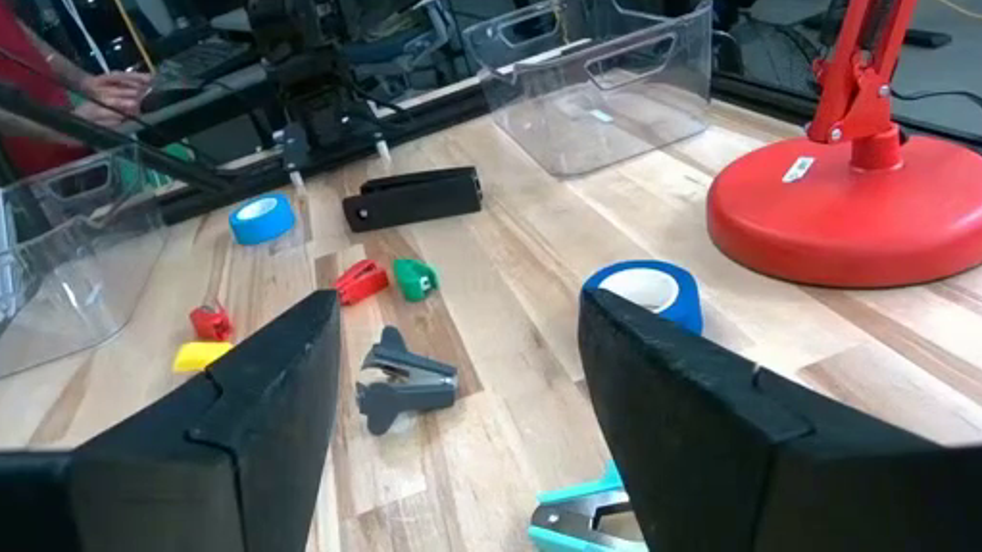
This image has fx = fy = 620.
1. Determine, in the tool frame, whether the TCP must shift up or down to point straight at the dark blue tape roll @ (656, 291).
down
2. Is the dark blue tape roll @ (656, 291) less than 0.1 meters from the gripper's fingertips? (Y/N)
N
